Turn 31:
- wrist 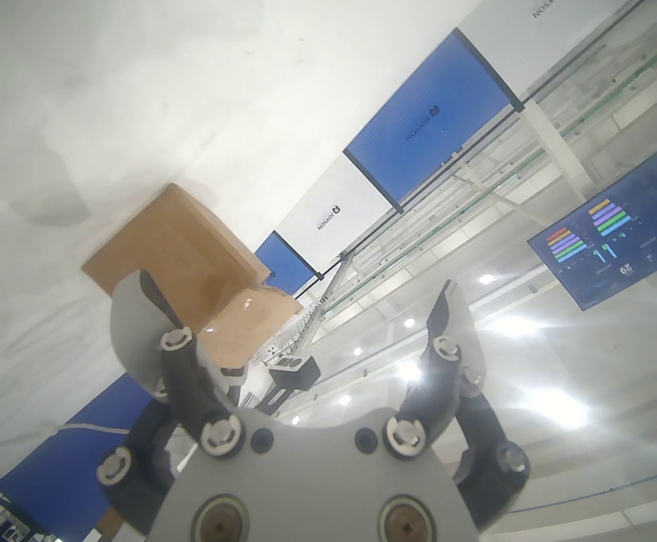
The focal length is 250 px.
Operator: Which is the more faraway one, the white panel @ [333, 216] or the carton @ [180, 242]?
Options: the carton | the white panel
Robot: the white panel
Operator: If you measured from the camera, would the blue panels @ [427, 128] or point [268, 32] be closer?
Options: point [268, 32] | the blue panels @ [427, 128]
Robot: point [268, 32]
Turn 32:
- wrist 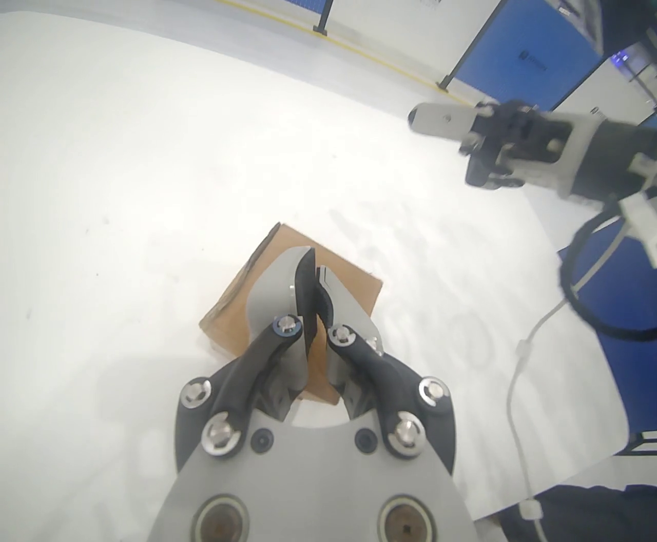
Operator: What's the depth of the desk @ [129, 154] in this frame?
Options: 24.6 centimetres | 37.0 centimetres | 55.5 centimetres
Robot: 24.6 centimetres
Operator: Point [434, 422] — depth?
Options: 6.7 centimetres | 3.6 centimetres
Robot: 6.7 centimetres
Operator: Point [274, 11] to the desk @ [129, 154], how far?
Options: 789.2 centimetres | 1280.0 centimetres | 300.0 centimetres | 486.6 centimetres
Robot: 300.0 centimetres
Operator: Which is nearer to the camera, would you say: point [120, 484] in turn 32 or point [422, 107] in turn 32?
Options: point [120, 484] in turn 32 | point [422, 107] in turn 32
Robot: point [120, 484] in turn 32
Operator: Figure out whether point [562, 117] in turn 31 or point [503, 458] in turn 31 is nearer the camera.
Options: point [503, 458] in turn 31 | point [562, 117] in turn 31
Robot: point [503, 458] in turn 31
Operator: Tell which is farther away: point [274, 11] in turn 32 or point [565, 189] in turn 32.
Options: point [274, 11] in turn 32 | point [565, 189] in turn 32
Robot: point [274, 11] in turn 32
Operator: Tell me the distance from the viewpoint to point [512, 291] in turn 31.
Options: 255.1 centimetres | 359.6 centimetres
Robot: 359.6 centimetres
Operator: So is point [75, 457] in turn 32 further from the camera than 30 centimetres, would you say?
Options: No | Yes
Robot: No
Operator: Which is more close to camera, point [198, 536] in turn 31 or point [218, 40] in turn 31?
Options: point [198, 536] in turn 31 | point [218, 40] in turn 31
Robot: point [198, 536] in turn 31
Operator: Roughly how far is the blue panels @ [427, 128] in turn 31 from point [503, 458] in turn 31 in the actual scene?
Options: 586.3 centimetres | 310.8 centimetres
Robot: 310.8 centimetres
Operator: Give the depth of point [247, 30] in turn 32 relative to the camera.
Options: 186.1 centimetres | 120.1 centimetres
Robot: 186.1 centimetres
